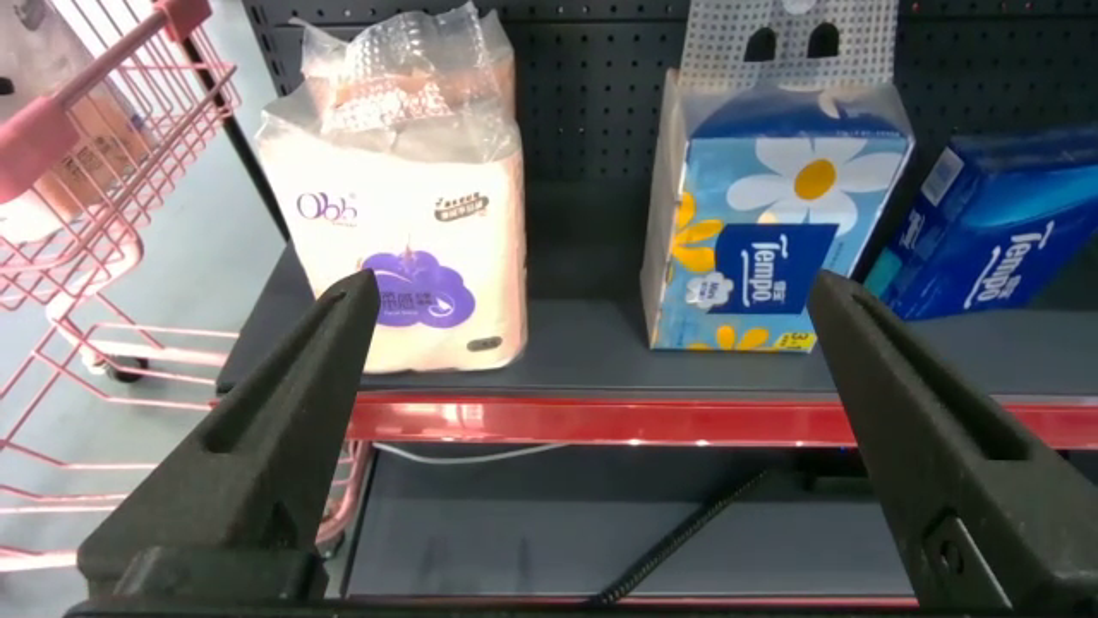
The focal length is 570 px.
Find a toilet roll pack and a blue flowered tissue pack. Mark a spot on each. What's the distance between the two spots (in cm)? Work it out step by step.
Toilet roll pack: pixel (390, 146), depth: about 32.9 cm
Blue flowered tissue pack: pixel (1004, 213), depth: about 39.2 cm
Offset in the image plane: about 41.0 cm
Depth offset = 39.2 - 32.9 = 6.3 cm
Total distance = sqrt(offset in the image plane^2 + depth offset^2) = sqrt(41.0^2 + 6.3^2) = 41.5 cm
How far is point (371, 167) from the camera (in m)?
0.33
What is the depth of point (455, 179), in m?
0.33
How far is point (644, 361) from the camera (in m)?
0.45
